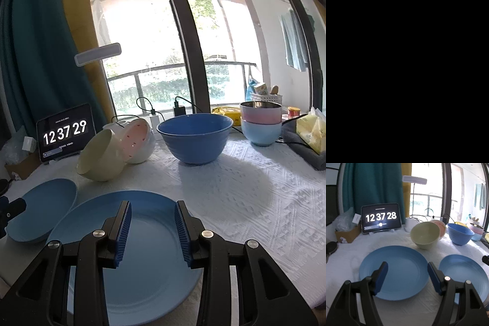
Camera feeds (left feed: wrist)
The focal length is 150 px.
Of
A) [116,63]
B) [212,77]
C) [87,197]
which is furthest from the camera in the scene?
[212,77]

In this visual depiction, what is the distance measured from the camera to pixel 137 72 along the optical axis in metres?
1.75

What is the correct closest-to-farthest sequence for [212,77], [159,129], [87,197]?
[87,197] → [159,129] → [212,77]

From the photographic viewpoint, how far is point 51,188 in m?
0.30

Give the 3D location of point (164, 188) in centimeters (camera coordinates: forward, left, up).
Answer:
(27.5, -0.3, -4.5)

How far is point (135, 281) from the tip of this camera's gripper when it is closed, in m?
0.10

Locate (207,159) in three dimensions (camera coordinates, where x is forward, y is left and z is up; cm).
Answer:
(29.6, -8.8, 0.7)

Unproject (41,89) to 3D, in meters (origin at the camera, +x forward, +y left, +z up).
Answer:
(0.422, 0.480, 0.298)

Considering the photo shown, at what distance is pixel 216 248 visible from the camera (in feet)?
0.21

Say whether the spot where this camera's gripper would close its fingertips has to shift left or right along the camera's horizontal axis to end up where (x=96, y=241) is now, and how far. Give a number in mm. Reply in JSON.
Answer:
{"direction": "left", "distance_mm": 26}

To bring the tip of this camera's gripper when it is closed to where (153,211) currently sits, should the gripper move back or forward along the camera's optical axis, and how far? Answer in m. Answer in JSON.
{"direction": "forward", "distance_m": 0.087}

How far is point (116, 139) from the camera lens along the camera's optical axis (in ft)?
0.96

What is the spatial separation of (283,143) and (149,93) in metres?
1.88

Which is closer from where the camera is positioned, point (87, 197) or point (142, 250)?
point (142, 250)

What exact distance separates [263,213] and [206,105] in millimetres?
520

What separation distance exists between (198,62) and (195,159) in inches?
17.70

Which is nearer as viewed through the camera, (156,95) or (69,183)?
(69,183)

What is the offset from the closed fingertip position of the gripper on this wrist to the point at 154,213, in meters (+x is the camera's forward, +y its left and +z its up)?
(0.084, 0.005, -0.036)

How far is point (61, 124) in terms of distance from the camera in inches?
18.63

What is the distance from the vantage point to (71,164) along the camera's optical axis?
16.82 inches

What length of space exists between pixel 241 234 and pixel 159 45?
2.12 metres

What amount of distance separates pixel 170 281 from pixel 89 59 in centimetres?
55.9

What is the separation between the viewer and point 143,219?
0.21 meters

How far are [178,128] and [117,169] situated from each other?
0.591 feet

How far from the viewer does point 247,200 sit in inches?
8.21

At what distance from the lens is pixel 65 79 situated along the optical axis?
433mm
